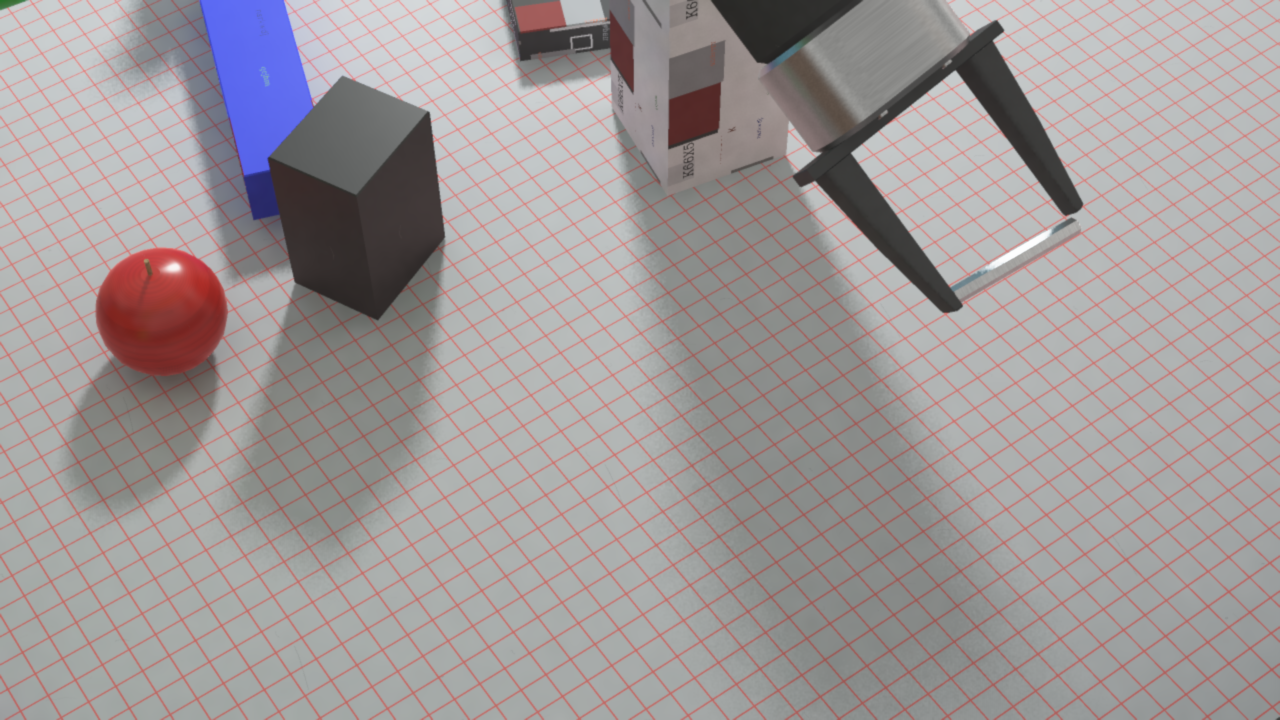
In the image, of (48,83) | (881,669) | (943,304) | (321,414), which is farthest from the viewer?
(48,83)

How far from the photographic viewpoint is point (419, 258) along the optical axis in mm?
1091

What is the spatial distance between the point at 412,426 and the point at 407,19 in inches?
11.69

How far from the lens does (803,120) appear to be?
2.660 feet

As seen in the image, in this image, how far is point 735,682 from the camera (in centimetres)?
94.8

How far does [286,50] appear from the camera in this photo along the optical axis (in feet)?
3.764

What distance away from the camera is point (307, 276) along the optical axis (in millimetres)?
1080

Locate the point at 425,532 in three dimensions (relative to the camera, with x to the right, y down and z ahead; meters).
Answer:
(-0.105, 0.084, 0.998)

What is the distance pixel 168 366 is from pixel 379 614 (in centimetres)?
17.3

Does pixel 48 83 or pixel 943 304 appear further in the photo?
pixel 48 83

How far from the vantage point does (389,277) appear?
1.067 m

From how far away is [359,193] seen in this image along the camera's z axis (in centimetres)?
99.9

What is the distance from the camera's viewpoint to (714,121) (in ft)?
3.600

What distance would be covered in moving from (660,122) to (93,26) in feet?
1.188

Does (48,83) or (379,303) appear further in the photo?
(48,83)

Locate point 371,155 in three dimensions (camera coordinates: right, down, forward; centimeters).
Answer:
(-13.3, -10.2, 101.4)

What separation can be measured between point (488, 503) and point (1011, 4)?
1.515ft

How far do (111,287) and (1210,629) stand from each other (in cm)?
56.0

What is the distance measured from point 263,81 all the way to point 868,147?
0.340m

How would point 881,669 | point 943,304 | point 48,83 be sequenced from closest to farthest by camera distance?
point 943,304 < point 881,669 < point 48,83

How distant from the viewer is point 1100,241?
1108 millimetres

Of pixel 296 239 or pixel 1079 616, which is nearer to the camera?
pixel 1079 616

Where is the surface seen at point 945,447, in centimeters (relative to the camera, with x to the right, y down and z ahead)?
(15.4, 4.4, 102.7)
